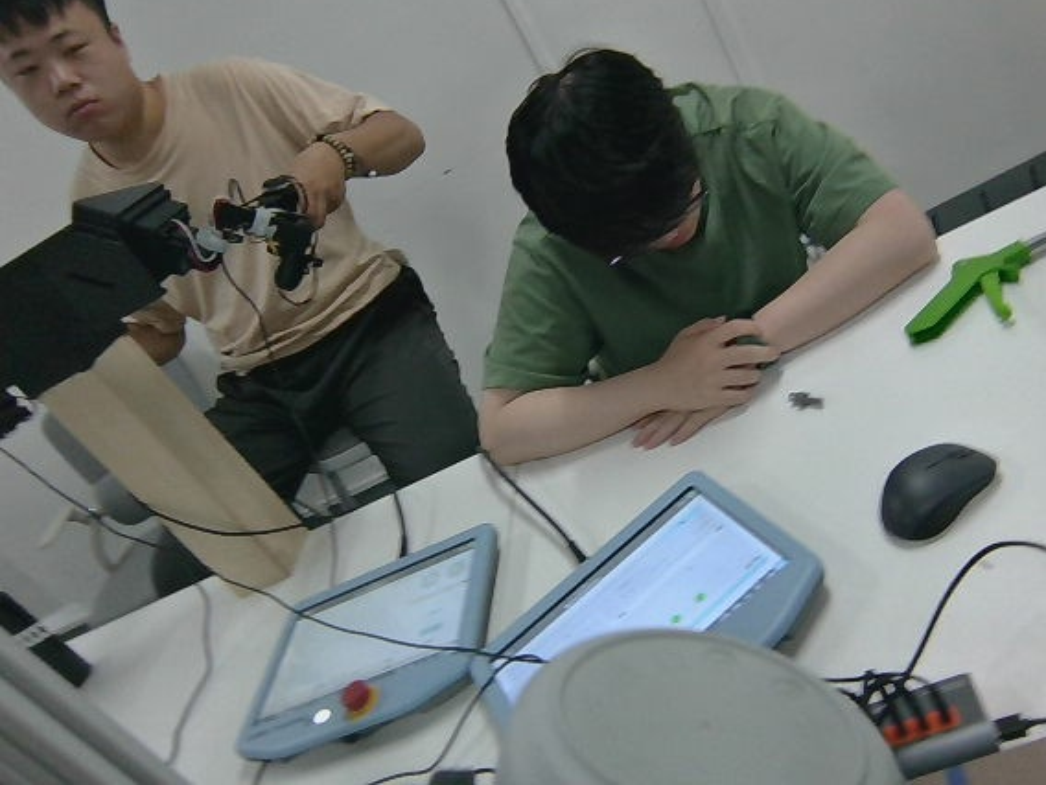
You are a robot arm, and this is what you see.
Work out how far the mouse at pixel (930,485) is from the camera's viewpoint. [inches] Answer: roughly 28.2 inches
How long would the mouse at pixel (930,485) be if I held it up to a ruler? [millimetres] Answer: roughly 101 millimetres
